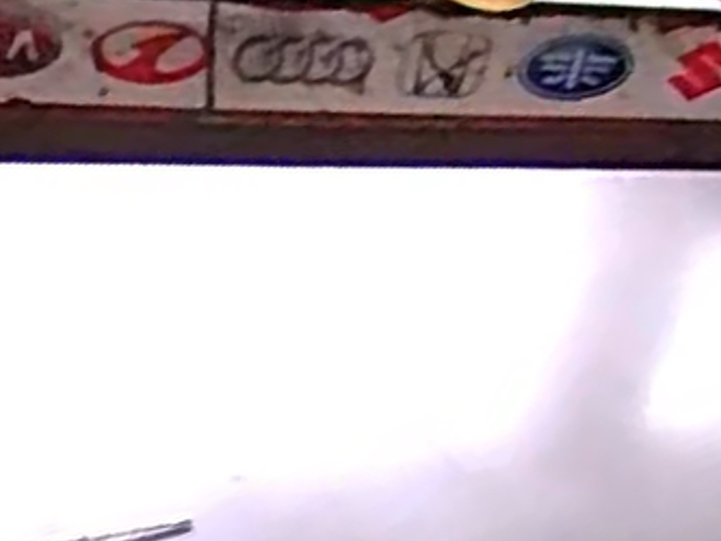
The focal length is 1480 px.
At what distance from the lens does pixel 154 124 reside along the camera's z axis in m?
0.89

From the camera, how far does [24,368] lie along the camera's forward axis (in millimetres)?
1501

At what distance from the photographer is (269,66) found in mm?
899

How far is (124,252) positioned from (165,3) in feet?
2.41

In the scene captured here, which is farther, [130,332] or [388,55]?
[130,332]

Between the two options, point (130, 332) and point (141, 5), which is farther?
point (130, 332)

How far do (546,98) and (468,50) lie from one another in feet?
0.24

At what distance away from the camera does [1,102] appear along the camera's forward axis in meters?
0.84

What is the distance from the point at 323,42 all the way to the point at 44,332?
2.342 feet

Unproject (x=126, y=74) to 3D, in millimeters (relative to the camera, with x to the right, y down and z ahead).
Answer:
(-139, -116, 866)

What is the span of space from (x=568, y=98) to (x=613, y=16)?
6.1 cm

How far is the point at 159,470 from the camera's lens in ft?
4.75

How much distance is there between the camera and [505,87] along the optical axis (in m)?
0.96

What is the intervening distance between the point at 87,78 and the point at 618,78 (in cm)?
36.0

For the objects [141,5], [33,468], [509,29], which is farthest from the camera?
[33,468]

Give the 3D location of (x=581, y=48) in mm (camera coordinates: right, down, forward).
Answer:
(145, -147, 989)

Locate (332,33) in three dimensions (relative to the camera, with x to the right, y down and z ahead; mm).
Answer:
(-17, -145, 898)

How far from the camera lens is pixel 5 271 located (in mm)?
1527

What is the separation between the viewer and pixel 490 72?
0.96m

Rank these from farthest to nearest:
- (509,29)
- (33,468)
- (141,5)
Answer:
(33,468) → (509,29) → (141,5)

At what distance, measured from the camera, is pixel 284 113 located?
0.91 meters

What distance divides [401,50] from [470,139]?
0.09 m
